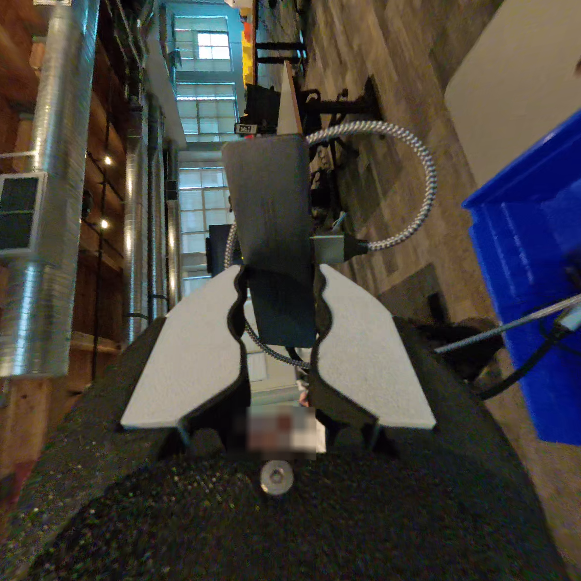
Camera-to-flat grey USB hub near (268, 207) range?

0.119 metres.

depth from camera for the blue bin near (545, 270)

0.336 metres.

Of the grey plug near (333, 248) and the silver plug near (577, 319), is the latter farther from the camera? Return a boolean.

True

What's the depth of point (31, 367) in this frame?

1.783 metres.

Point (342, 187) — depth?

3.046 metres.

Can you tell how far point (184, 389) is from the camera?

0.069 metres.

